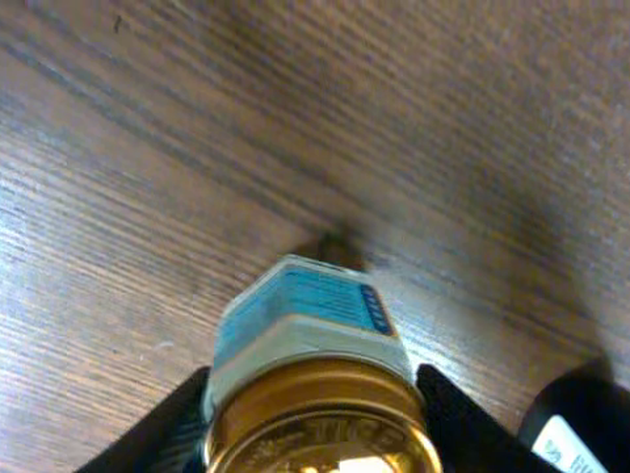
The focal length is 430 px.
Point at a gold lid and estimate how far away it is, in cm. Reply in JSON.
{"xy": [323, 418], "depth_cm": 6.3}
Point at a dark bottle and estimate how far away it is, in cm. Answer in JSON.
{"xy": [591, 428], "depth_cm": 11.4}
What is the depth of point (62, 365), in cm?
11.7
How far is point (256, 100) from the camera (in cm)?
9.6
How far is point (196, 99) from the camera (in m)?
0.095
